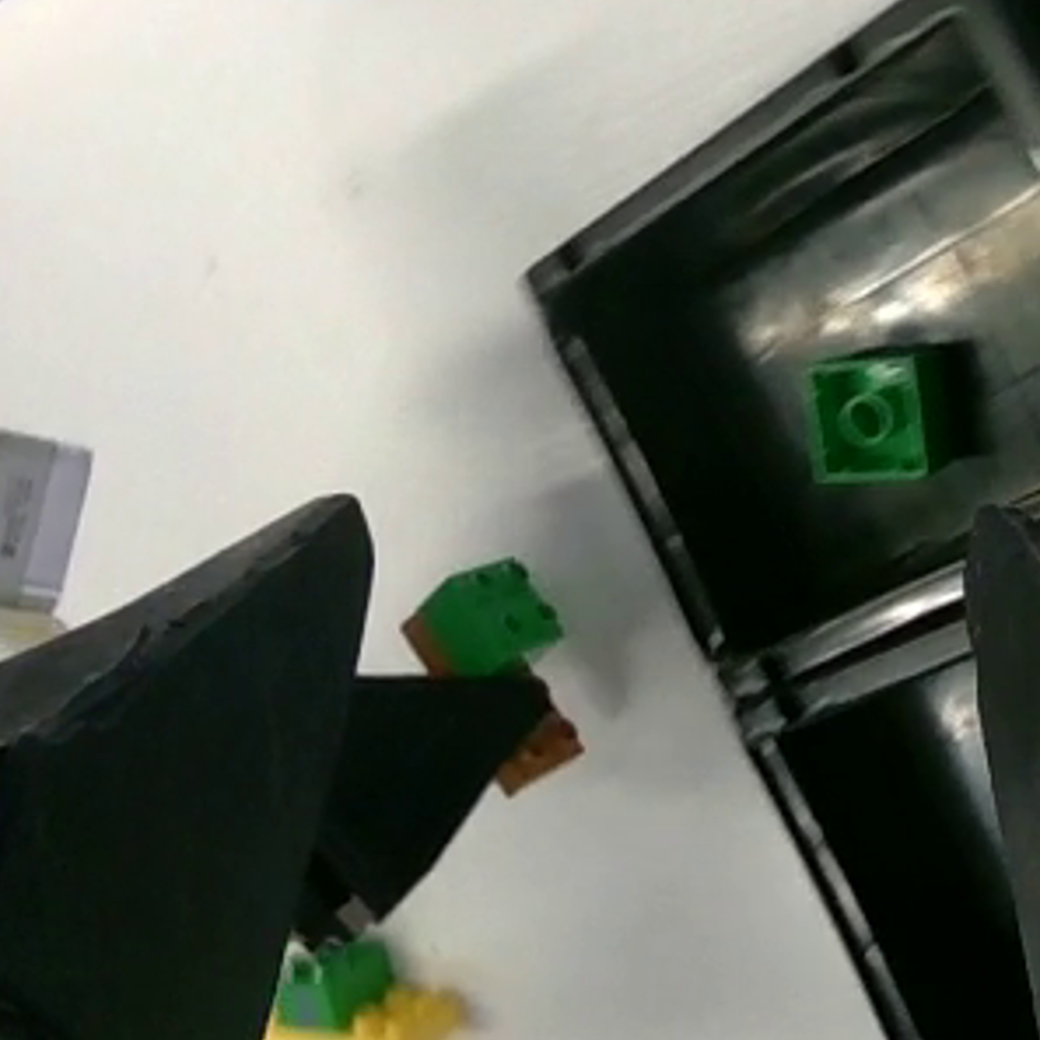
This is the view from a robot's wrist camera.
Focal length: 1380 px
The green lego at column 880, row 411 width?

3.7 centimeters

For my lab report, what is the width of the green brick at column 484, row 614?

3.4 centimeters

